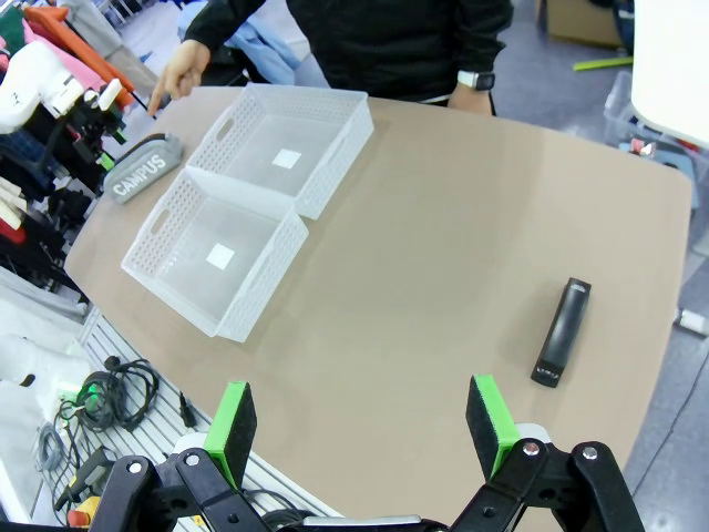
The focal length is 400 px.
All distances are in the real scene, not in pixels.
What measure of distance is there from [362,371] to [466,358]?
12.8 centimetres

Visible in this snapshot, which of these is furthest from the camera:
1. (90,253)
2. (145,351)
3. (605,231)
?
(90,253)

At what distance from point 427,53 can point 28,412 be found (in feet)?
4.211

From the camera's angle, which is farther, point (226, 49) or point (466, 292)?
point (226, 49)

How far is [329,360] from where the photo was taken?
50.8 centimetres

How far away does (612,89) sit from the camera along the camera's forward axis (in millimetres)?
1553

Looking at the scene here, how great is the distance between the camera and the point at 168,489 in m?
0.092

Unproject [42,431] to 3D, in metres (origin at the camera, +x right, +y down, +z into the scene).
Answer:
(-0.876, 0.439, 0.820)

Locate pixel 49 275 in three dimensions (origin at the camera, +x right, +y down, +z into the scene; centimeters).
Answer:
(-194.2, 0.4, 203.6)

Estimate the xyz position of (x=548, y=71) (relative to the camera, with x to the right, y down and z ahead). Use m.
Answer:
(1.006, -1.055, 1.735)

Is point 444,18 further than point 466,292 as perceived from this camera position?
Yes

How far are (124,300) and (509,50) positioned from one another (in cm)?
220.3

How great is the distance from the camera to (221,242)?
662 millimetres

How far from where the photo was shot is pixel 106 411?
75.5cm

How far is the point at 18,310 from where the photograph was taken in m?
1.421

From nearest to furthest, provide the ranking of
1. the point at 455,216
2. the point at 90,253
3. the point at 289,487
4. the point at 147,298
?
the point at 455,216 < the point at 289,487 < the point at 147,298 < the point at 90,253

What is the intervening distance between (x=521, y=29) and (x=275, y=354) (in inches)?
93.64

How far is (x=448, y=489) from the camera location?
393mm

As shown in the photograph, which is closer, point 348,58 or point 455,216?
point 455,216

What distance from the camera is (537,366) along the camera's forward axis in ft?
1.253

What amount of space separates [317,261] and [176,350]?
0.909 feet

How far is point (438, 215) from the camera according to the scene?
53.9 cm

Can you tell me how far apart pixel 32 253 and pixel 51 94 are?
196.5 centimetres
